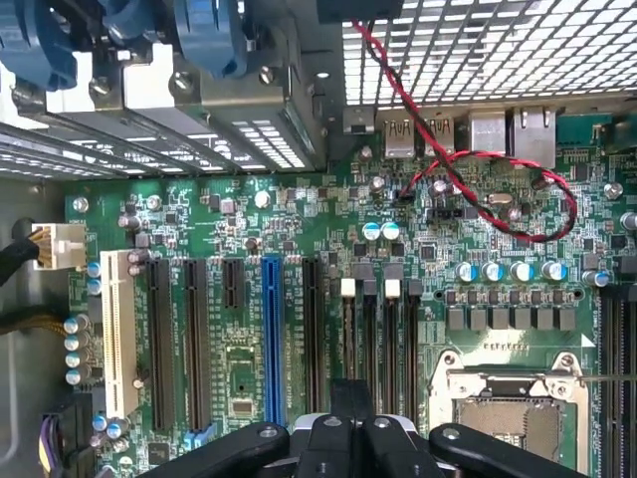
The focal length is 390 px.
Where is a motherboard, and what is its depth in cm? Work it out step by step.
Location: (229, 294)
Opposite edges: (70, 297), (628, 295)
Size in pixels = √((628 - 70)² + (297 - 295)²) = 558 px
Physical size ≈ 27.8 cm
Distance from the camera = focal length × physical size / size in pixels = 390 × 27.8 / 558 = 19.4 cm
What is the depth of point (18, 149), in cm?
13.7
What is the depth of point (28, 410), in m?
0.20
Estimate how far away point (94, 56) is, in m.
0.09
